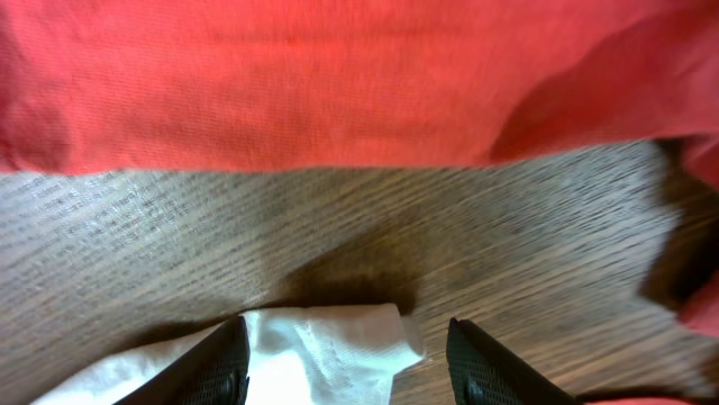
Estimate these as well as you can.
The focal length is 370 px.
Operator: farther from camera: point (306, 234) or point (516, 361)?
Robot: point (306, 234)
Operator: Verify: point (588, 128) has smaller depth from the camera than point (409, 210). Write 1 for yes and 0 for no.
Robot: 1
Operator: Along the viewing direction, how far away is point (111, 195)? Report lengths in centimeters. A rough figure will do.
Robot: Looks like 10cm.
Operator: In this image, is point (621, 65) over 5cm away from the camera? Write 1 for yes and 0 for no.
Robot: 1
